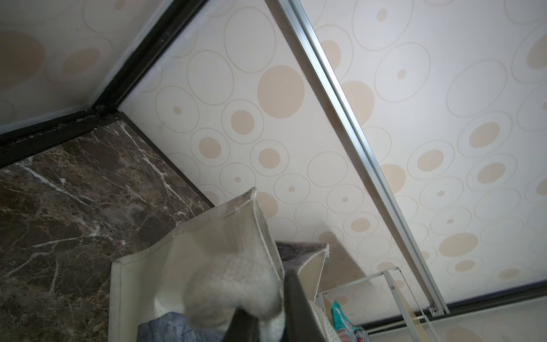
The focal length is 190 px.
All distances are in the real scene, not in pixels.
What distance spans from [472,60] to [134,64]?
0.669 meters

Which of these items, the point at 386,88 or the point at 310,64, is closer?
the point at 310,64

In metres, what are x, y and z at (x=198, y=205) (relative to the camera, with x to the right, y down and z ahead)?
(-0.189, 0.084, 0.503)

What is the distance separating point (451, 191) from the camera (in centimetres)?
51.4

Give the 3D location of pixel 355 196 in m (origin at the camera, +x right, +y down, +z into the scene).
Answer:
(0.246, 0.069, 0.552)

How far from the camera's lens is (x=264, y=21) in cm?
36.6

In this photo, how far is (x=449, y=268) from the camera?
0.657 m

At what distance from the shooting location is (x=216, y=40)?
386mm

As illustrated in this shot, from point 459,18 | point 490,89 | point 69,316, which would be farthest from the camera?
point 490,89

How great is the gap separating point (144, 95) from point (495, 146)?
82.9cm

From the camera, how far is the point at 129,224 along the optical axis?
345mm

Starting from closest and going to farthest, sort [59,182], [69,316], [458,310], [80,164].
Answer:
[69,316] < [59,182] < [80,164] < [458,310]

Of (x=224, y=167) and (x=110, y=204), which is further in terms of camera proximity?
(x=224, y=167)

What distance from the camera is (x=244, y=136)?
0.483 meters

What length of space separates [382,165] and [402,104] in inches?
5.71

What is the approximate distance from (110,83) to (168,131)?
138mm

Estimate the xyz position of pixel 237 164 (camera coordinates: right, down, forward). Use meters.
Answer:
(-0.091, -0.018, 0.522)

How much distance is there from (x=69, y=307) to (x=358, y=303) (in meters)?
0.914

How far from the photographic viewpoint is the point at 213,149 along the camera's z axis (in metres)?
0.504

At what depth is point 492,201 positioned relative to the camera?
1.702ft

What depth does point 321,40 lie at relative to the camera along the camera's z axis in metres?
0.375

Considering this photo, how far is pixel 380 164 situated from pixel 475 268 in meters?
0.551

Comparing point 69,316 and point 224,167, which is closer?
point 69,316
